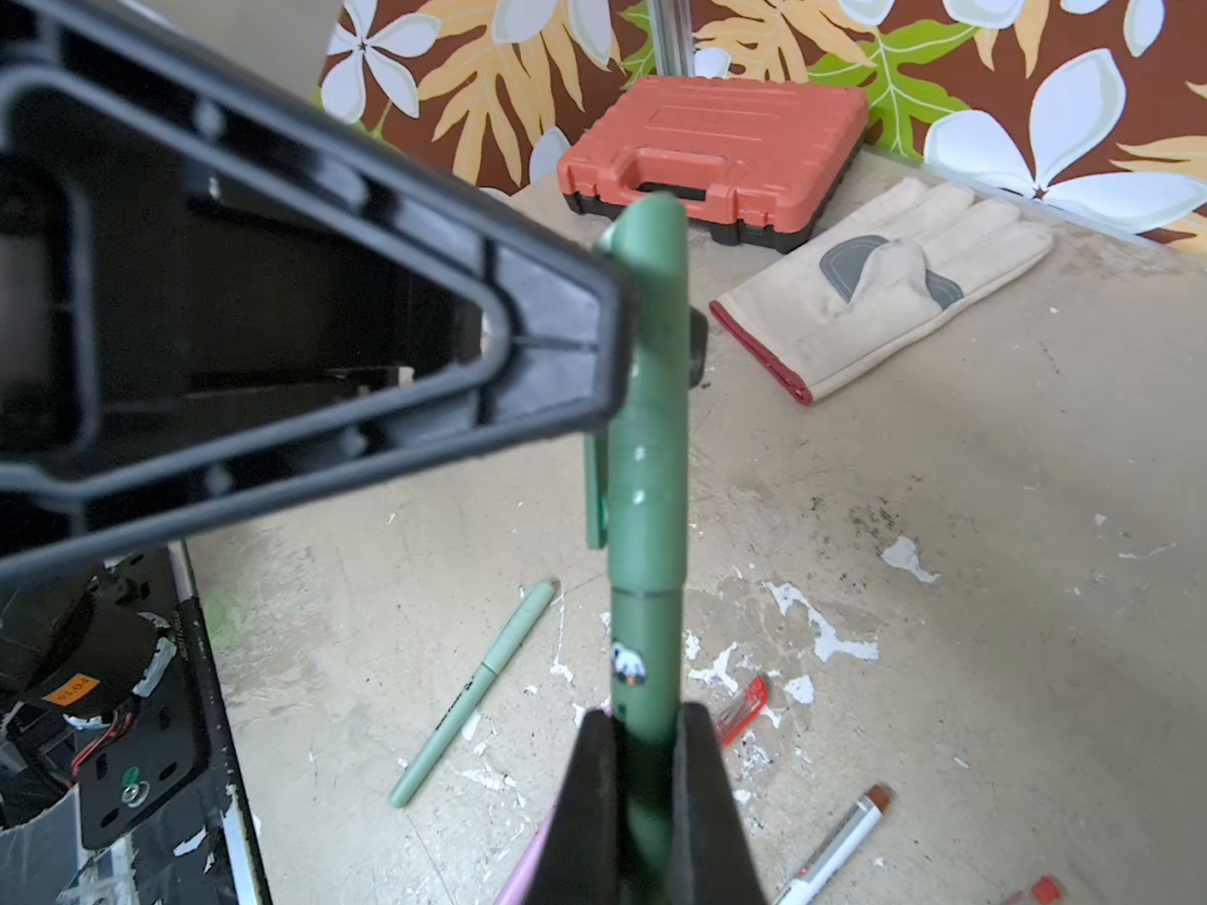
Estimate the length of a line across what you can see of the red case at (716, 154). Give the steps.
True size ≈ 26.3 cm
Edges: (583, 135), (840, 173)
Size in the image = √((840 - 583)² + (173 - 135)²) = 260 px
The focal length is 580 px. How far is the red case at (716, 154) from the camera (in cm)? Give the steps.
Distance from the camera = focal length · true size / size in the image = 580 · 26.3 / 260 = 58.7 cm
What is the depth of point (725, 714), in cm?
30.7
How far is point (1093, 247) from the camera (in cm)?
45.3
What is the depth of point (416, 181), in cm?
6.3
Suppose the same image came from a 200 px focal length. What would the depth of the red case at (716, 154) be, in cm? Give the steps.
Distance from the camera = focal length · true size / size in the image = 200 · 26.3 / 260 = 20.2 cm
